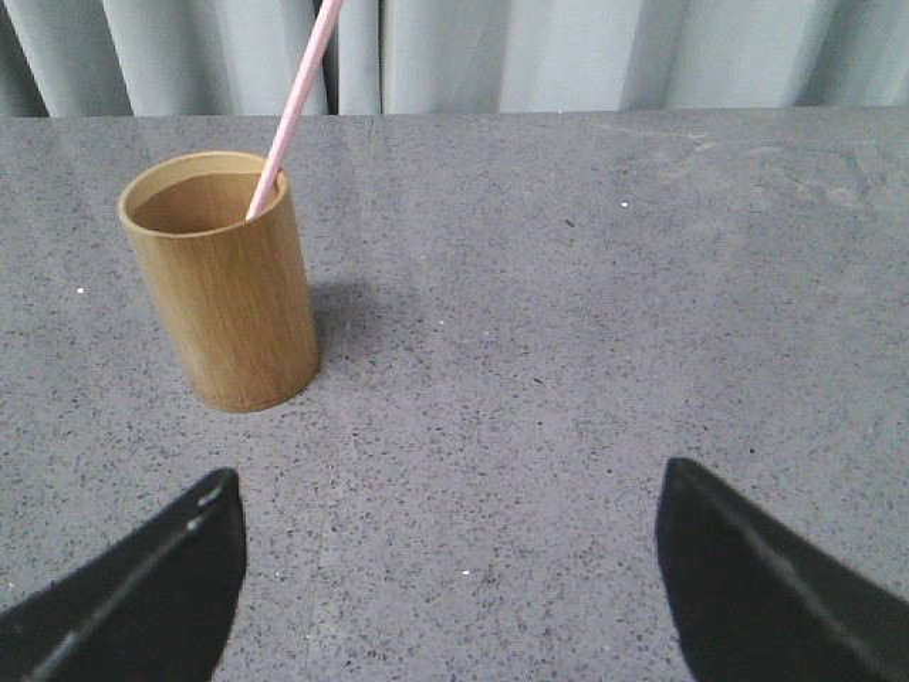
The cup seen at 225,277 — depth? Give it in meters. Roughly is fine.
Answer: 0.34m
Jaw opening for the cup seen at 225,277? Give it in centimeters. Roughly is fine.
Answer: 8cm
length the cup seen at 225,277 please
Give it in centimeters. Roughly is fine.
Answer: 15cm
